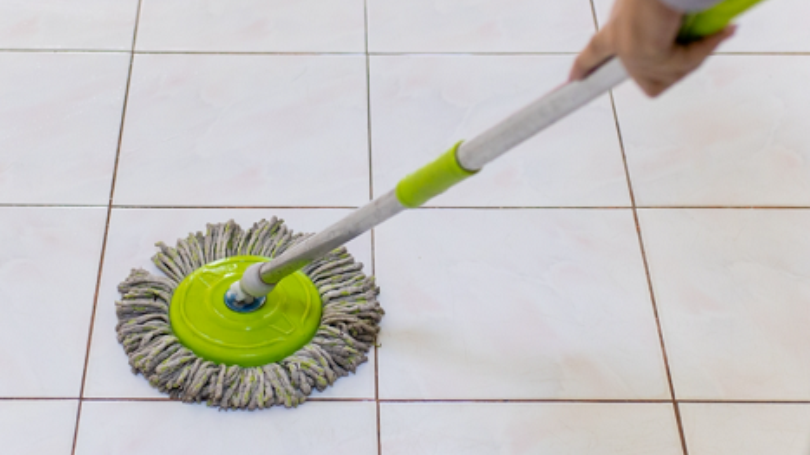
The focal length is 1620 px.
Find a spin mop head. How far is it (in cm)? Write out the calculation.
Pixel: (245, 341)
Endpoints: (120, 320), (380, 316)
Size in pixels = √((380 − 120)² + (320 − 316)²) = 260 px
True size ≈ 29.4 cm
Distance from the camera = focal length × true size ÷ size in pixels = 1620 × 29.4 ÷ 260 = 183.2 cm
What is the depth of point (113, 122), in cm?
210.3
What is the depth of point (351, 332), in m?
1.832
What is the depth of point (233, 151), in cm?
206.9
